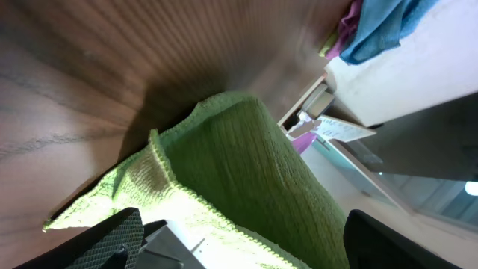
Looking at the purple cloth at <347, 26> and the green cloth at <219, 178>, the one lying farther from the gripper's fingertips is the purple cloth.
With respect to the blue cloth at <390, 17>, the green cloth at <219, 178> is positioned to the left in the frame.
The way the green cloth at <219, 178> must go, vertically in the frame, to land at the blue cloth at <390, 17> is up.
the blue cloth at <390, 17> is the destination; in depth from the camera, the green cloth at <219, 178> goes farther
